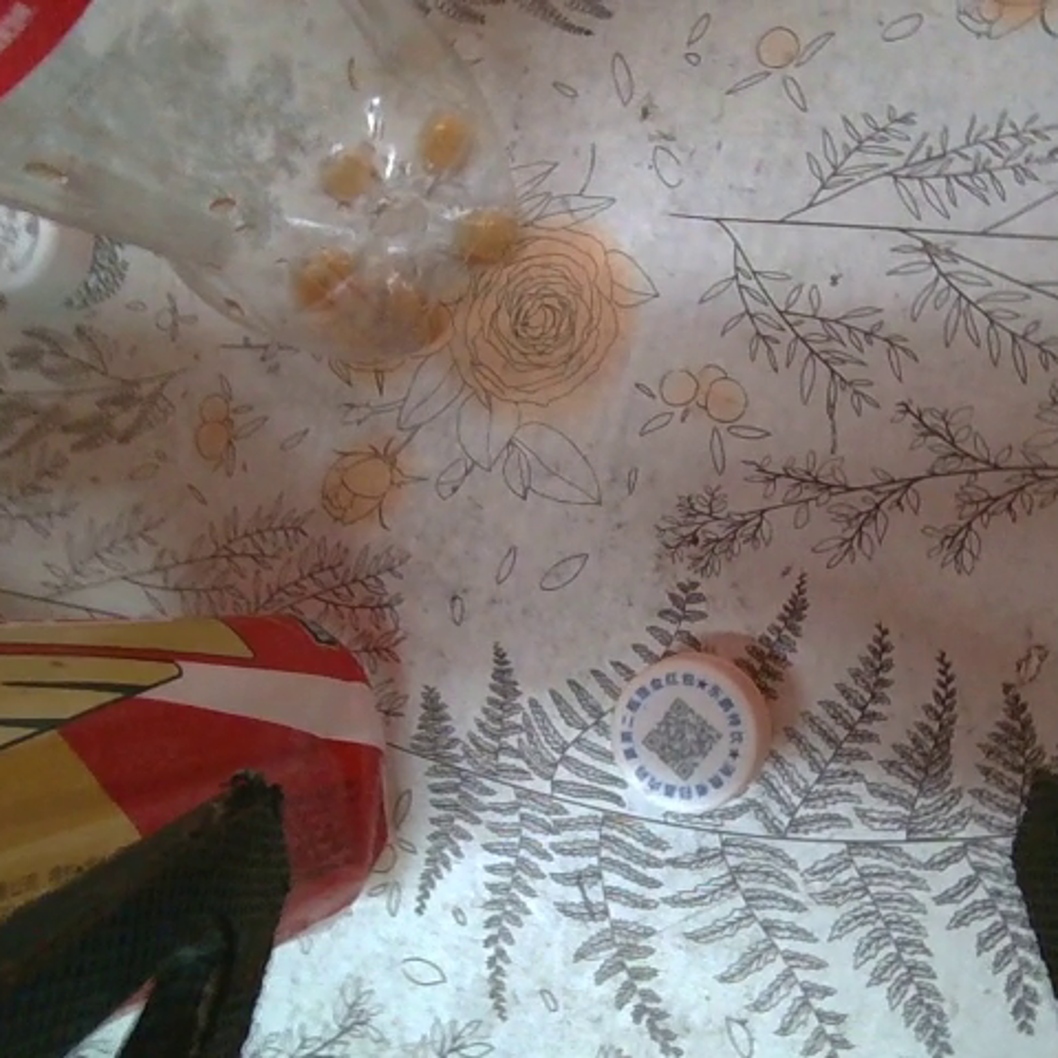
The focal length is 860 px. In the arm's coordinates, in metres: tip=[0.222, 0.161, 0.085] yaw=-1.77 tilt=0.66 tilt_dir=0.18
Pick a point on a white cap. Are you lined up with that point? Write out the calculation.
White cap: pixel (693, 735)
Spot straight below the gripper: (750, 757)
Error right in the picture ≈ -0.010 m
Error up in the picture ≈ 0.004 m
Picture right, in the arm's axes = (cos(yaw), sin(yaw)) = (cos(-1.77), sin(-1.77)) = (-0.198, -0.980)
Picture up, in the arm's axes = (-sin(yaw), cos(yaw)) = (0.980, -0.198)
Move = error right × picture right + error up × picture up = -0.010 × (-0.198, -0.980) + 0.004 × (0.980, -0.198) = (0.006, 0.009) m
Goal = tip + move = (0.222, 0.161) + (0.006, 0.009) = (0.228, 0.170) m
Distance to move = √(0.006² + 0.009²) = 0.011 m
Lined up (within 0.02 m)? 0.011 < 0.02, so yes
